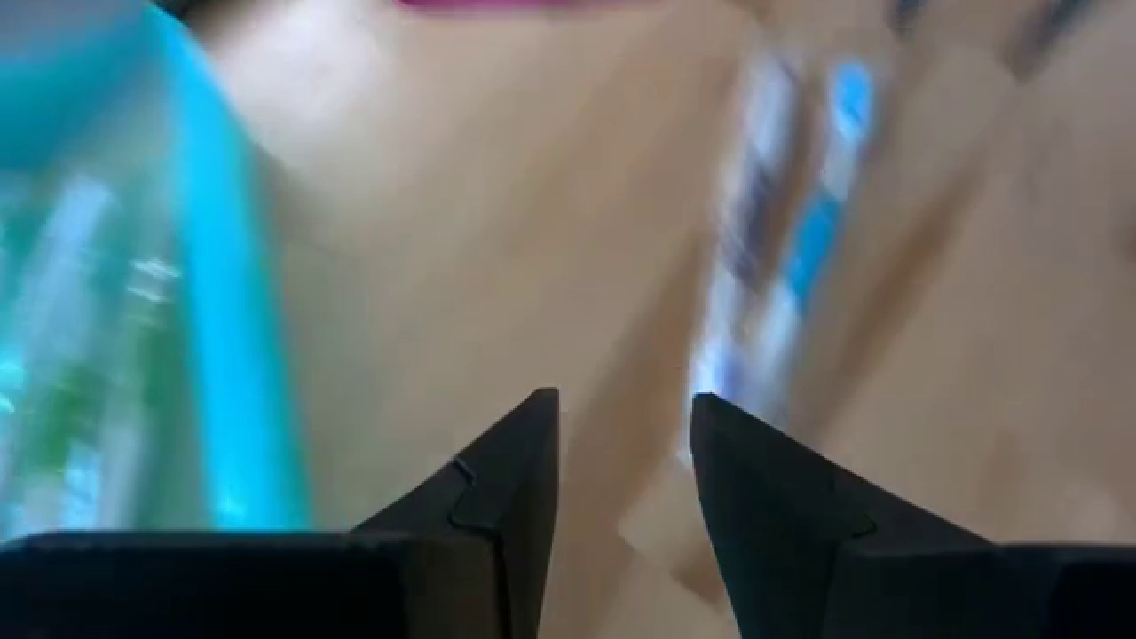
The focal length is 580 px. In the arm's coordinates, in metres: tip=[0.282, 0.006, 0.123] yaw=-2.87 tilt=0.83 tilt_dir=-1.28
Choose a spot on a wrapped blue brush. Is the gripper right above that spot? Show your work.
Wrapped blue brush: pixel (799, 233)
Where the gripper would land: (609, 522)
Error right in the image ≈ 0.085 m
Error up in the image ≈ 0.114 m
Image right, in the arm's axes = (cos(yaw), sin(yaw)) = (cos(-2.87), sin(-2.87)) = (-0.963, -0.268)
Image up, in the arm's axes = (-sin(yaw), cos(yaw)) = (0.268, -0.963)
Move = error right × image right + error up × image up = 0.085 × (-0.963, -0.268) + 0.114 × (0.268, -0.963) = (-0.051, -0.133) m
Target = tip + move = (0.282, 0.006) + (-0.051, -0.133) = (0.231, -0.127) m
Distance to move = √((-0.051)² + (-0.133)²) = 0.142 m
Lined up (within 0.02 m)? 0.142 ≥ 0.02, so no
